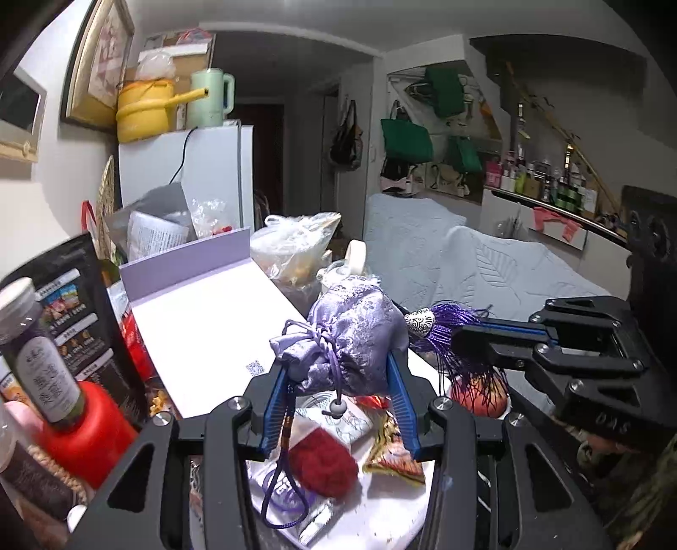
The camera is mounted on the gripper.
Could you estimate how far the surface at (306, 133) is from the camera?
about 2.957 m
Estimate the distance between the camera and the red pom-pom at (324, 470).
about 0.215 m
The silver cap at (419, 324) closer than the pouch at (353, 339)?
no
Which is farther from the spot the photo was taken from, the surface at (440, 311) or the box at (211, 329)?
the box at (211, 329)
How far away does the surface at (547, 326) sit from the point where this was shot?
about 0.107 m
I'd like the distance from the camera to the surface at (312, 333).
about 0.106 m
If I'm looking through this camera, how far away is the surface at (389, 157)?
about 1.755 m
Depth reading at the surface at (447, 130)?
about 2.006 m
